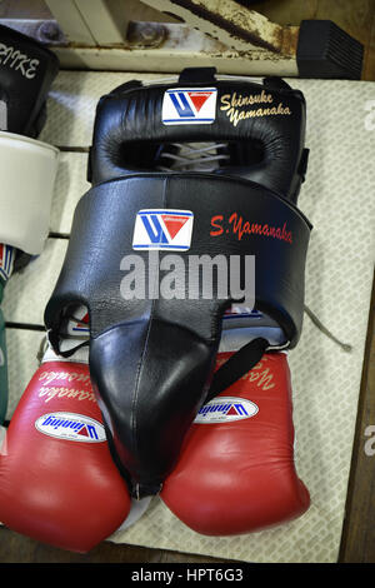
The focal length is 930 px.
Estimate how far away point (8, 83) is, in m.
1.306
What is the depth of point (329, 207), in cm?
132.9
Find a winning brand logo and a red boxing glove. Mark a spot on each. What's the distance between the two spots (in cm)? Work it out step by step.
Winning brand logo: pixel (71, 427), depth: about 114.2 cm
Red boxing glove: pixel (240, 457), depth: about 110.2 cm
Gap across the image: about 20.8 cm
Depth gap = 114.2 - 110.2 = 4.0 cm
Distance = sqrt(gap across the image^2 + depth gap^2) = sqrt(20.8^2 + 4.0^2) = 21.2 cm
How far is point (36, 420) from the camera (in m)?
1.154
